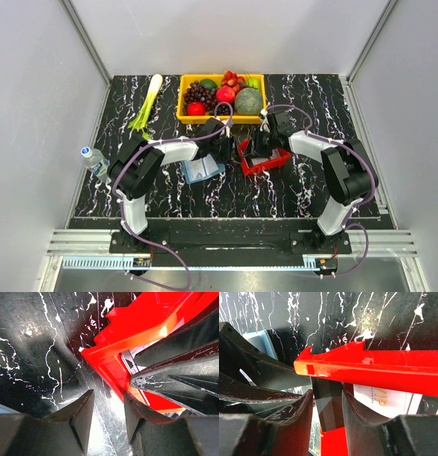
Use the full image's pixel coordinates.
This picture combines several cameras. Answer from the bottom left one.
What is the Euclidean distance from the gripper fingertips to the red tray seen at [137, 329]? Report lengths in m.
~0.077 m
